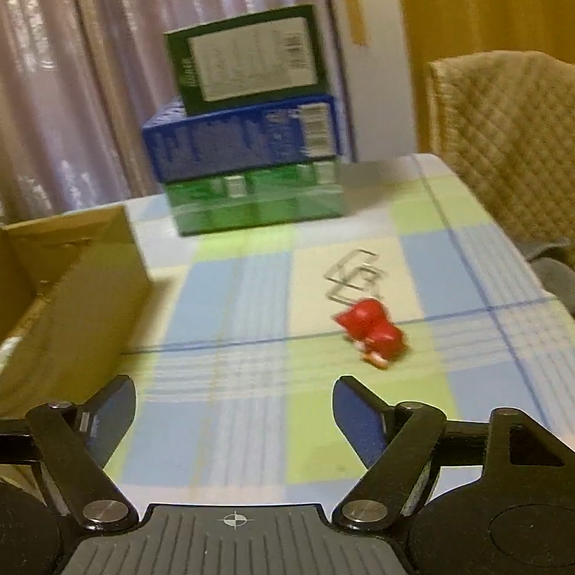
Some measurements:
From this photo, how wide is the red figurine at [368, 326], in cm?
4.1 centimeters

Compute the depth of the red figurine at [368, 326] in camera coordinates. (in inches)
16.0 inches

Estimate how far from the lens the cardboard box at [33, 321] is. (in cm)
35.2 centimeters

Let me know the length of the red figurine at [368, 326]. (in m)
0.065 meters

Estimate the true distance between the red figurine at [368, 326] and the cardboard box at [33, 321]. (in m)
0.305 meters

